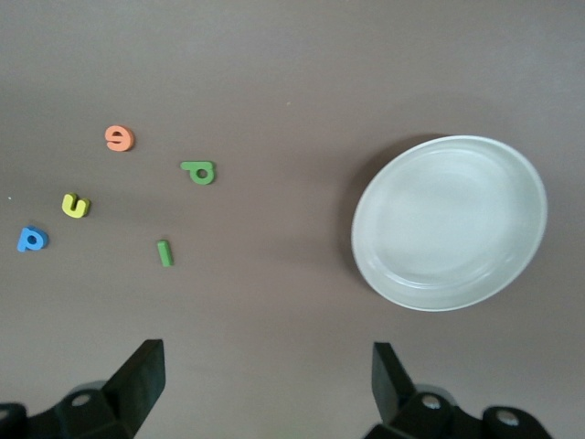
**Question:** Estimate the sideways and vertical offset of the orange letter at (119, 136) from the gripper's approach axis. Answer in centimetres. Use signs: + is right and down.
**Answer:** -16.3, -12.1

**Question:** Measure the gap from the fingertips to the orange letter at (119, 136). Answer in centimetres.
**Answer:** 28.9

